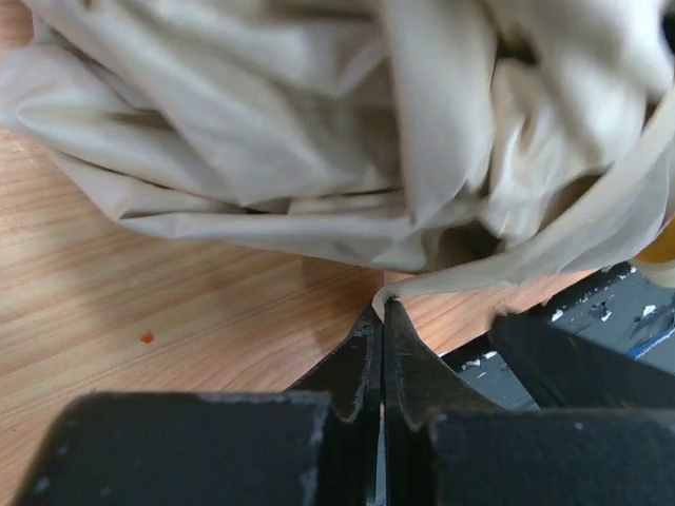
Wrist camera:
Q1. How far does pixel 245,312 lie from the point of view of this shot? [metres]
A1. 0.132m.

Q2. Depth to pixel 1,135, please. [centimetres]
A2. 9.5cm.

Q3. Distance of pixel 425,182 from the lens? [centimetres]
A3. 9.4cm.

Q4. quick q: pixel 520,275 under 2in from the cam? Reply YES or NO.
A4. NO.

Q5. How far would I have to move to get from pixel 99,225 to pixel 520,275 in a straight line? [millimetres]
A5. 98mm.

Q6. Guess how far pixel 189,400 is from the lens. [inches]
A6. 1.4in.

